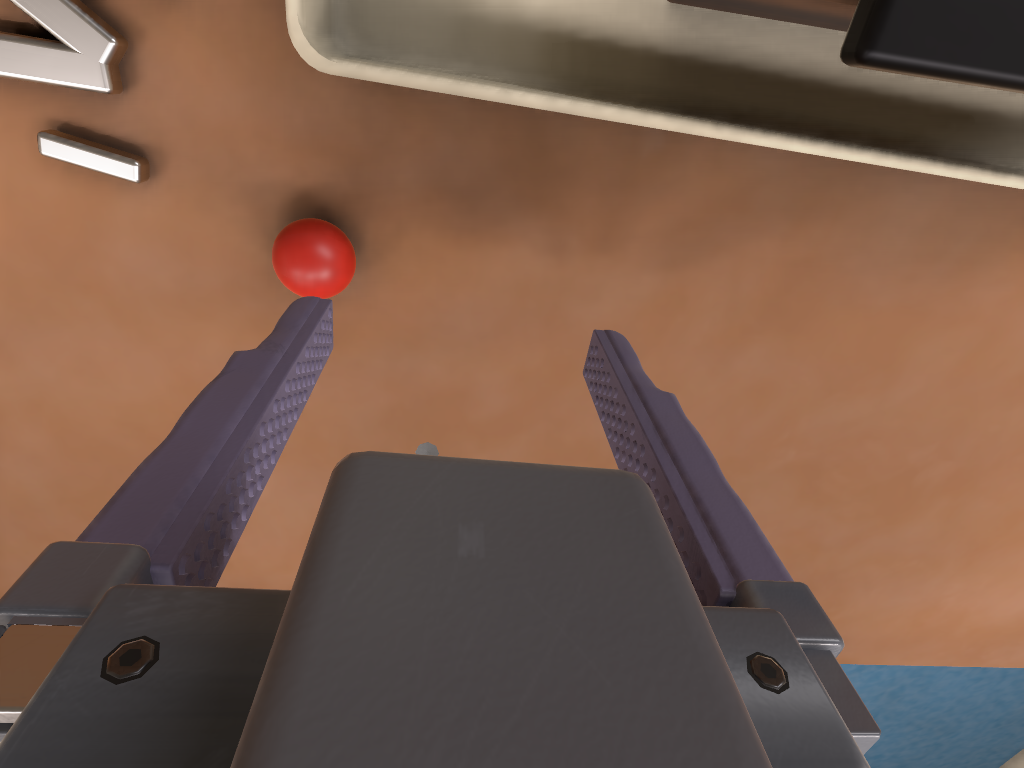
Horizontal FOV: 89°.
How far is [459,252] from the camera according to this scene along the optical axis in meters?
0.201

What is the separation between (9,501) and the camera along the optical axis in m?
0.247

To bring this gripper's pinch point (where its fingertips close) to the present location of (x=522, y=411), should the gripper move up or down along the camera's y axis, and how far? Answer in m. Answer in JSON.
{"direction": "down", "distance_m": 0.027}

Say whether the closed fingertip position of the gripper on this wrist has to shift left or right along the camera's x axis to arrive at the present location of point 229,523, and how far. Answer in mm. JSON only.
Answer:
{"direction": "left", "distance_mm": 34}

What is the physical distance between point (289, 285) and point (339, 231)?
0.025 meters

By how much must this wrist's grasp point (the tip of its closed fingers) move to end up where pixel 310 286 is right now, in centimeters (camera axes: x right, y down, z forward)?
(-5.3, -1.8, 1.0)

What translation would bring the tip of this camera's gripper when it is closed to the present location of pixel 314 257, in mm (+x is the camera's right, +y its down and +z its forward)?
(-50, -27, 5)

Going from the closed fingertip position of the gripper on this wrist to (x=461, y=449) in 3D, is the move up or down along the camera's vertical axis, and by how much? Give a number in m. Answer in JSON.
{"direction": "down", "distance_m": 0.046}

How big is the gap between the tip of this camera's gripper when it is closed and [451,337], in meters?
0.054

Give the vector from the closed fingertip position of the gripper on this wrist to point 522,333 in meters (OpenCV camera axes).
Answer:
(0.020, -0.007, 0.054)

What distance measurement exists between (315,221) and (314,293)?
24 mm

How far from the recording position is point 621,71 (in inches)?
6.70

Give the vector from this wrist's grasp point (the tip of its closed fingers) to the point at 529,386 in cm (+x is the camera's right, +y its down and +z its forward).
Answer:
(2.3, 1.6, 6.8)

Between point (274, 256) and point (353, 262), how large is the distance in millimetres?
25

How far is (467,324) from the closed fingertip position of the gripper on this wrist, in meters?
0.051

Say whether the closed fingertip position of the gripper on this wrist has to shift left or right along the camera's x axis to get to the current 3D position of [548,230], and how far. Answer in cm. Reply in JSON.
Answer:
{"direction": "right", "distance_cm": 2.9}

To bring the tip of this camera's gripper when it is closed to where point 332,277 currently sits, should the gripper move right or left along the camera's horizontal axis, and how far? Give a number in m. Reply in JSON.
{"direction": "left", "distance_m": 0.046}

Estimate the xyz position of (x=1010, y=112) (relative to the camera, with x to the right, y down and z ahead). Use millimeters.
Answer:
(177, -96, 186)

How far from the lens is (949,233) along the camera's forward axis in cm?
21.2

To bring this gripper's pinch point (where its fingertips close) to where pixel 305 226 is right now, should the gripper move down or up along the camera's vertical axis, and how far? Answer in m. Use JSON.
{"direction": "up", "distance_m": 0.038}
